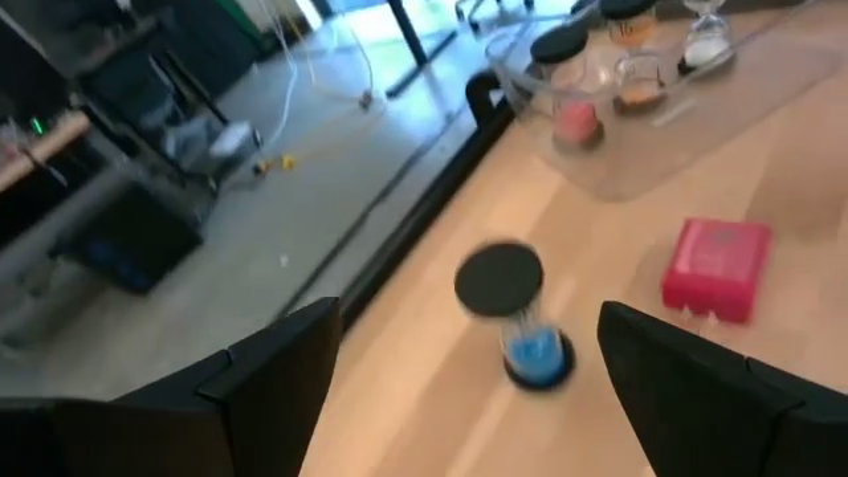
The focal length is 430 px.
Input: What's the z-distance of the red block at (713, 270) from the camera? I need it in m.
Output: 0.246 metres
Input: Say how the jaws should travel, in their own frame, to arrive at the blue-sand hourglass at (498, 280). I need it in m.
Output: right: 0.025 metres, down: 0.036 metres and forward: 0.100 metres
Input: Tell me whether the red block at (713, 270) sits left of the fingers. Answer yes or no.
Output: no
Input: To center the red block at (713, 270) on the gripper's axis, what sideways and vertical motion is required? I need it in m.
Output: right: 0.155 metres and down: 0.044 metres
